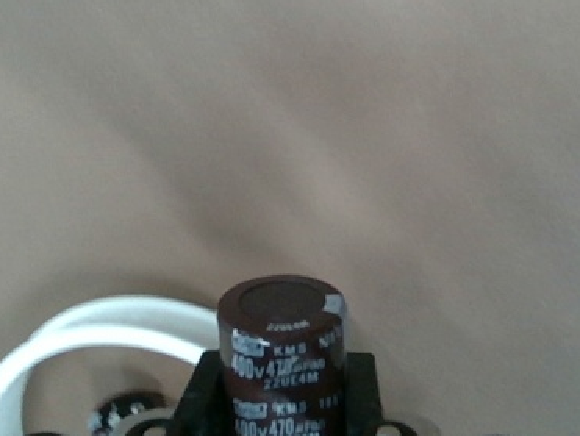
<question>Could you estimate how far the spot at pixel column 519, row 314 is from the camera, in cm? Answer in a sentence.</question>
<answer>The spot at pixel column 519, row 314 has a depth from the camera of 21.7 centimetres.</answer>
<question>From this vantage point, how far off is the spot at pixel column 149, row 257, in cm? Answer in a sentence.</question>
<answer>The z-distance from the camera to the spot at pixel column 149, row 257 is 24.3 centimetres.</answer>
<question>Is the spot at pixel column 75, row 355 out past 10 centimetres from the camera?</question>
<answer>yes</answer>
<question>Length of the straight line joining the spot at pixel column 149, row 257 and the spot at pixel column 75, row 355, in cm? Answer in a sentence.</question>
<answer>In the real scene, the spot at pixel column 149, row 257 and the spot at pixel column 75, row 355 are separated by 6.4 centimetres, point to point.</answer>
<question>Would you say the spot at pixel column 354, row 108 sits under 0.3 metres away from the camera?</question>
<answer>yes</answer>
